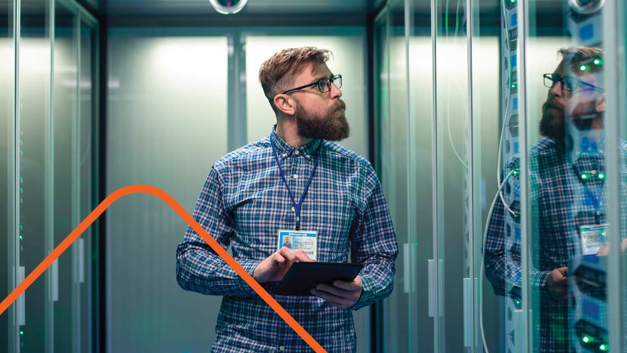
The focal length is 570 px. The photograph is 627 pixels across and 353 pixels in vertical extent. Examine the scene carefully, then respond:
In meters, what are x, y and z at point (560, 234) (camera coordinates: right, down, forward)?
(0.54, 0.13, 1.25)

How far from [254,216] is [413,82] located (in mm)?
1312

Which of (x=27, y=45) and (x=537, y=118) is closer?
(x=537, y=118)

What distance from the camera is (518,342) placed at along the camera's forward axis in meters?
1.50

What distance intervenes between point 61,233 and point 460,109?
2211mm

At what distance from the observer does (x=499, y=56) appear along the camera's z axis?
5.38ft

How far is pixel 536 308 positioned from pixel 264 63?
1.18 m

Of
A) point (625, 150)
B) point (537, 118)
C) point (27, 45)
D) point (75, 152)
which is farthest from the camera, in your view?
point (75, 152)

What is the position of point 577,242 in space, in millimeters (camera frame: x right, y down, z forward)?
(542, 135, 1176)

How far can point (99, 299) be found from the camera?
11.9 ft

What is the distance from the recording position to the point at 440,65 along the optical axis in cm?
227

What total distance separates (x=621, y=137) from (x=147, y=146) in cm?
311

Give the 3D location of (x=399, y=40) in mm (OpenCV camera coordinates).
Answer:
(455, -715, 3018)

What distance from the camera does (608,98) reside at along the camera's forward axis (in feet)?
3.42

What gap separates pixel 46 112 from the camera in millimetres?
2848

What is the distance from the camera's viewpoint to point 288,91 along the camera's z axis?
190cm

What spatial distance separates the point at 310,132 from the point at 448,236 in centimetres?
74

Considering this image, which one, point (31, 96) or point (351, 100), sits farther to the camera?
point (351, 100)

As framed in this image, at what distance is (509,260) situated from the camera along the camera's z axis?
5.14ft

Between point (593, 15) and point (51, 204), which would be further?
point (51, 204)

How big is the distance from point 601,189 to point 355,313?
8.89ft

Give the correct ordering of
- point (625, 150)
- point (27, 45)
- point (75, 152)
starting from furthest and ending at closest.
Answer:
point (75, 152), point (27, 45), point (625, 150)

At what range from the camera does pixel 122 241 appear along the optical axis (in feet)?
12.0
